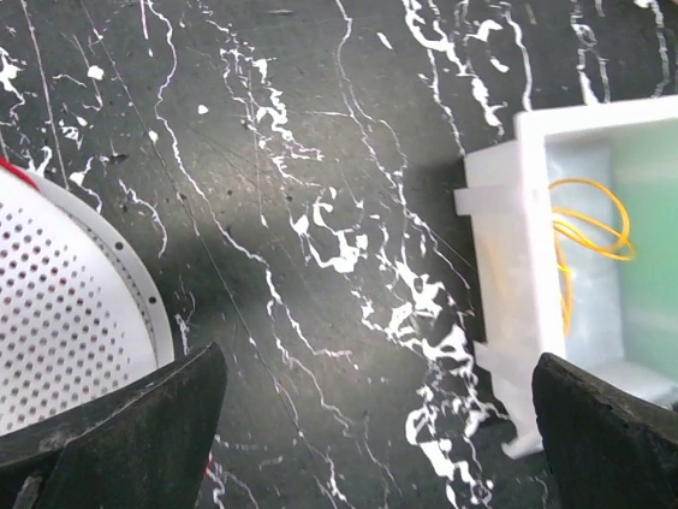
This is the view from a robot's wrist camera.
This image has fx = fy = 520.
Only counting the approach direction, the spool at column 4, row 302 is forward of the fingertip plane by 32 millimetres.
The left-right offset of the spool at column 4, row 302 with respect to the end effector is 132 millimetres to the left.
